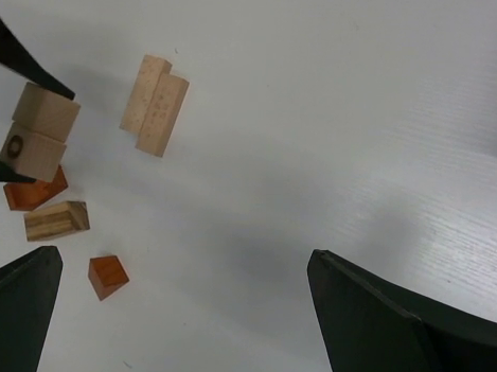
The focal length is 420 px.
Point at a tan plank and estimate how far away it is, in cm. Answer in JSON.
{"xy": [154, 67], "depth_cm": 38.9}
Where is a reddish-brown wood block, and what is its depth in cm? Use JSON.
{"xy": [107, 271], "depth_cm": 38.4}
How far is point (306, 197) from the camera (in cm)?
33.7
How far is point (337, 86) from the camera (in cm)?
33.1
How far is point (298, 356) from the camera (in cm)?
33.3
